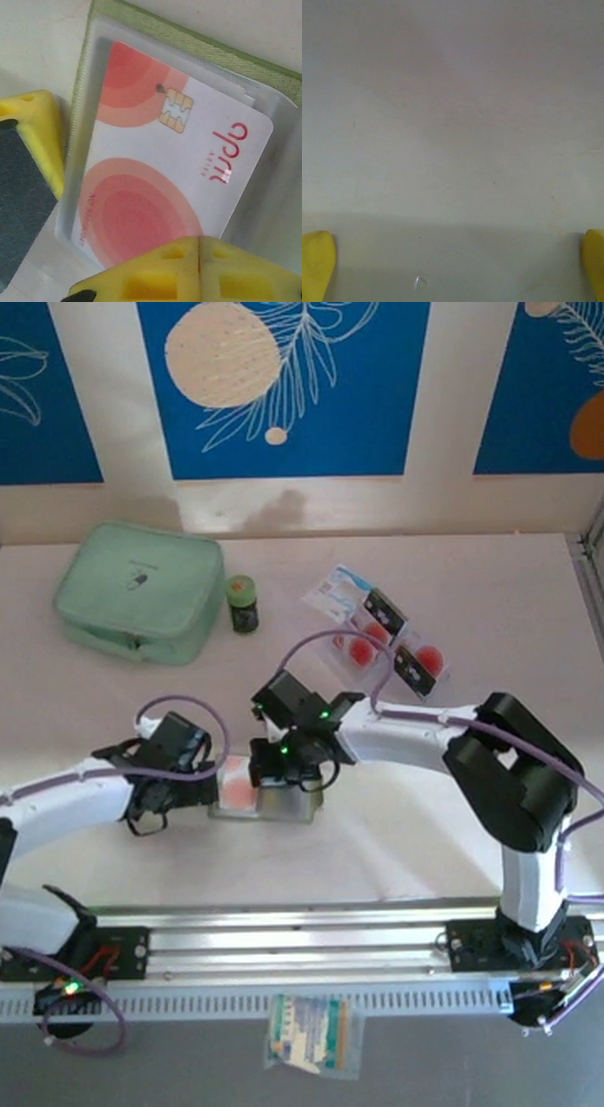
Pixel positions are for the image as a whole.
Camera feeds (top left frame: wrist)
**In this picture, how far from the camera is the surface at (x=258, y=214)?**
3.9 inches

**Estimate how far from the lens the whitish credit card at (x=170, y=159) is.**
4.3 inches

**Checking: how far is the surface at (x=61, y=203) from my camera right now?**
6.0 inches

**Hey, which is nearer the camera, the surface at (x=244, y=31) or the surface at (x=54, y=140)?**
the surface at (x=244, y=31)

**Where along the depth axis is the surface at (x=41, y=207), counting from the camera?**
4.6 inches

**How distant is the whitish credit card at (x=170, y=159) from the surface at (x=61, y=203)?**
2.6 inches

